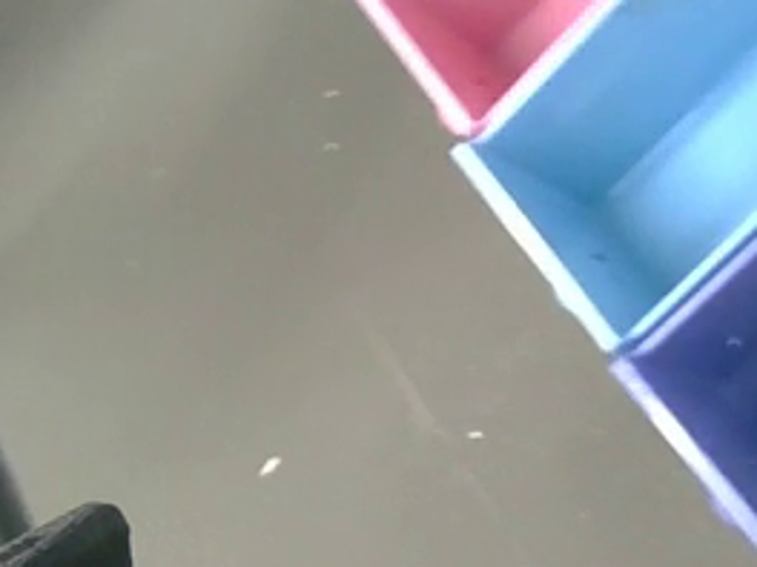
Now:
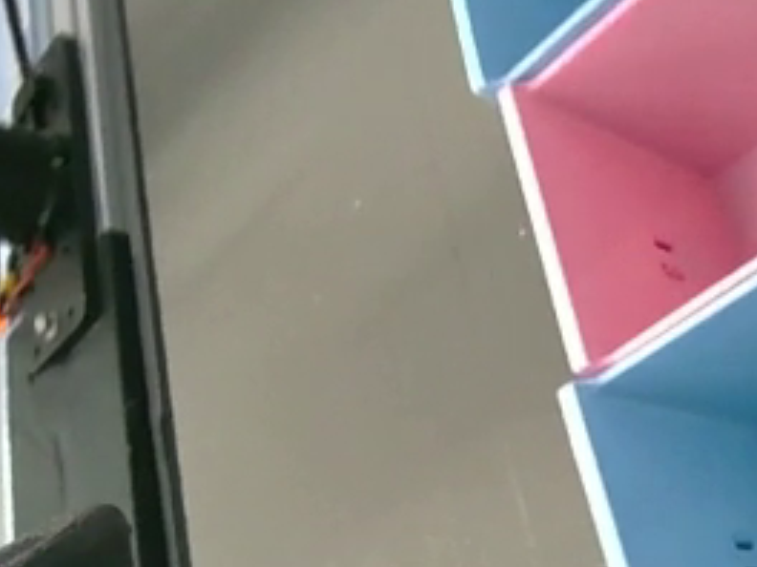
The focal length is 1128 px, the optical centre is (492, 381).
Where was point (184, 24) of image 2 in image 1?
out of view
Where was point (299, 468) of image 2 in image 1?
[149, 412]
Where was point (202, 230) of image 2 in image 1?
out of view
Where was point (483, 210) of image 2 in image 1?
[289, 139]
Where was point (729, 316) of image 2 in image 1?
[568, 68]
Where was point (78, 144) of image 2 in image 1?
out of view
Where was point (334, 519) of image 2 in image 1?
[198, 439]
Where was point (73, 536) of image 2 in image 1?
on the gripper
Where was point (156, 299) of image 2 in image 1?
out of view
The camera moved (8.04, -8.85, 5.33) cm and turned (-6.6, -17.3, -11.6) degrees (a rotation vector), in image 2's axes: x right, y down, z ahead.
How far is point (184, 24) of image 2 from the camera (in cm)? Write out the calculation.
Same point in image 1: out of view, so can't triangulate
Depth ~ 55.9 cm
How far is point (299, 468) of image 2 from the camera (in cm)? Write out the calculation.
Same point in image 1: (149, 412)
Lens distortion: small
Without the rotation = (149, 412) rotated by (6.6, 17.3, 11.6) degrees = (510, 250)
Parallax in y = 250 - 468 = -218 px
Pixels from centre = 250 - 381 = -131 px
Depth = (focal length * move down - pixels from centre * move ahead) / parallax = (1128 * (-8.85) - (-131) * 5.33) / (-218) = (-9982.8 - (-698.23)) / (-218) = -9284.57 / (-218) = 42.6 cm
